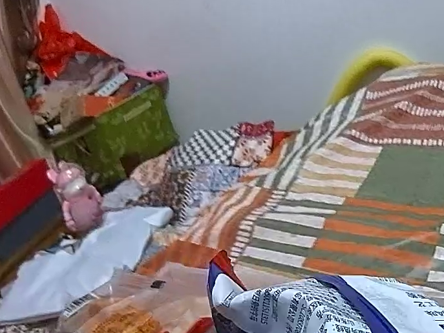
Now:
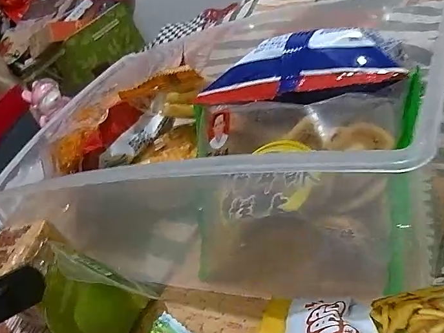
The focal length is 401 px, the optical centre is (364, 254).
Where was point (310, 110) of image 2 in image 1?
out of view
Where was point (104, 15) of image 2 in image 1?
[137, 95]
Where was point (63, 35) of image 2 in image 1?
[94, 111]
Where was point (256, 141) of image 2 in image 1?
out of view
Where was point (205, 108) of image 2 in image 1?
out of view
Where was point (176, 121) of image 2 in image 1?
out of view
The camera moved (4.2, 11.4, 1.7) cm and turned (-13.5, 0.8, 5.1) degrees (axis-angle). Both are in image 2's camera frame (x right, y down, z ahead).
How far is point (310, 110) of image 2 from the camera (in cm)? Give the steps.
Match in image 1: out of view, so can't triangulate
Depth ≈ 13.9 cm
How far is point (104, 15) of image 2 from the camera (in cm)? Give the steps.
Match in image 1: (137, 95)
Lens distortion: too large to triangulate
Depth ≈ 119.4 cm
